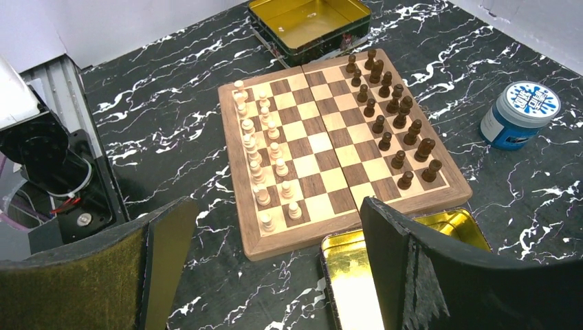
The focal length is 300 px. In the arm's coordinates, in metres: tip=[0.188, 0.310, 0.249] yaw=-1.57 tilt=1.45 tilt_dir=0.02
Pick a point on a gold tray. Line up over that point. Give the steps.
Gold tray: pixel (345, 257)
Spot straight below the gripper: (304, 291)
Gap right in the picture ≈ 0.051 m
Gap up in the picture ≈ 0.036 m
Picture right, in the arm's axes = (cos(yaw), sin(yaw)) = (cos(-1.57), sin(-1.57)) = (0.001, -1.000)
Picture up, in the arm's axes = (-sin(yaw), cos(yaw)) = (1.000, 0.001)
Move = gap right × picture right + gap up × picture up = 0.051 × (0.001, -1.000) + 0.036 × (1.000, 0.001) = (0.036, -0.051) m
Target = tip + move = (0.188, 0.310) + (0.036, -0.051) = (0.224, 0.259) m
Length of the move = √(0.036² + (-0.051)²) = 0.062 m
Lined up before moving (within 0.02 m)? 0.062 ≥ 0.02, so no
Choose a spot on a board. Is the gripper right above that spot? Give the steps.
Board: pixel (341, 172)
Spot straight below the gripper: (304, 291)
Gap right in the picture ≈ 0.055 m
Gap up in the picture ≈ 0.140 m
Picture right, in the arm's axes = (cos(yaw), sin(yaw)) = (cos(-1.57), sin(-1.57)) = (0.001, -1.000)
Picture up, in the arm's axes = (-sin(yaw), cos(yaw)) = (1.000, 0.001)
Move = gap right × picture right + gap up × picture up = 0.055 × (0.001, -1.000) + 0.140 × (1.000, 0.001) = (0.140, -0.055) m
Target = tip + move = (0.188, 0.310) + (0.140, -0.055) = (0.328, 0.255) m
Length of the move = √(0.140² + (-0.055)²) = 0.150 m
Lined up (within 0.02 m)? 0.150 ≥ 0.02, so no
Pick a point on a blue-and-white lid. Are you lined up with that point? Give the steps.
Blue-and-white lid: pixel (533, 100)
Spot straight below the gripper: (304, 291)
Gap right in the picture ≈ 0.299 m
Gap up in the picture ≈ 0.204 m
Picture right, in the arm's axes = (cos(yaw), sin(yaw)) = (cos(-1.57), sin(-1.57)) = (0.001, -1.000)
Picture up, in the arm's axes = (-sin(yaw), cos(yaw)) = (1.000, 0.001)
Move = gap right × picture right + gap up × picture up = 0.299 × (0.001, -1.000) + 0.204 × (1.000, 0.001) = (0.204, -0.299) m
Target = tip + move = (0.188, 0.310) + (0.204, -0.299) = (0.392, 0.011) m
Length of the move = √(0.204² + (-0.299)²) = 0.362 m
Lined up (within 0.02 m)? 0.362 ≥ 0.02, so no
